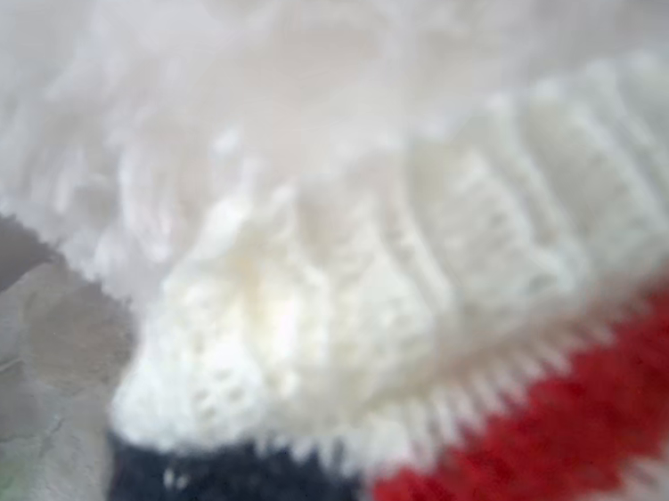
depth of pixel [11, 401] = 50 centimetres.
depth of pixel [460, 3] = 6 centimetres.
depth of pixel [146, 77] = 6 centimetres.
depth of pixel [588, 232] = 5 centimetres.
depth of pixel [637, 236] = 5 centimetres.
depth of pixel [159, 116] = 6 centimetres.
